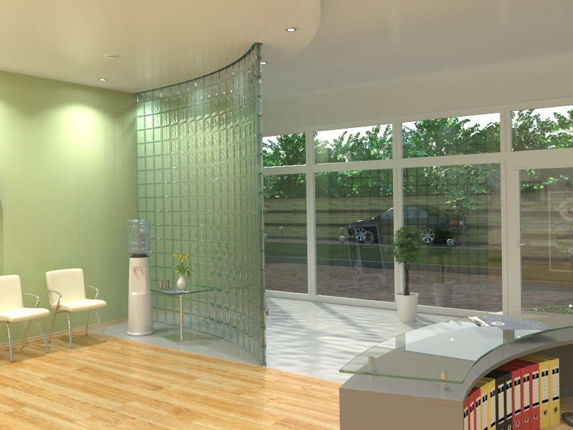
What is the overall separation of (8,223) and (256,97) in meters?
3.53

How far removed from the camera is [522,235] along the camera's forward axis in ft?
26.2

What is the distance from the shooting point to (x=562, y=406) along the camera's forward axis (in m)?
2.78

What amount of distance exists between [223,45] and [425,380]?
4.96m

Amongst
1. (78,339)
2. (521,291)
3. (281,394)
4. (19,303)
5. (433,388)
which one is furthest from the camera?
(521,291)

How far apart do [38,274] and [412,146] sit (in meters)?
5.57

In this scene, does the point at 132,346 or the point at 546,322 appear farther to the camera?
the point at 132,346

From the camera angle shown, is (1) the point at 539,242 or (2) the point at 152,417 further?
(1) the point at 539,242

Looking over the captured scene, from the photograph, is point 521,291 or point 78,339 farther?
point 521,291

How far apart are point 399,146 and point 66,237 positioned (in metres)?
5.02

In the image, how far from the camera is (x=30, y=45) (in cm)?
596

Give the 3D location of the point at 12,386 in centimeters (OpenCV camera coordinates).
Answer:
(-260, 162, 556)

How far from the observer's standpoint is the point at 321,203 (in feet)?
32.5

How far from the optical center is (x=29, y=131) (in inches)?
289

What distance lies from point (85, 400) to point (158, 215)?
366 cm

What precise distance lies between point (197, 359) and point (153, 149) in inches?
132

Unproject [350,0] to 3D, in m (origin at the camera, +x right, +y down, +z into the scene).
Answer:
(0.57, -1.93, 5.22)

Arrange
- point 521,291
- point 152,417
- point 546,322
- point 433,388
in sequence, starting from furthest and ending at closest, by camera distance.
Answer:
point 521,291
point 152,417
point 546,322
point 433,388

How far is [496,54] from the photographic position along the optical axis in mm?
7278

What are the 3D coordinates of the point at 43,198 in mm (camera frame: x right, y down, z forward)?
(-3121, -208, 7490)

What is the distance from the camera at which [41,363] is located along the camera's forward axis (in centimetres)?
633

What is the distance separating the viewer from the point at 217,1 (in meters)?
4.76

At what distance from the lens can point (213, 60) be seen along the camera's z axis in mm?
6720
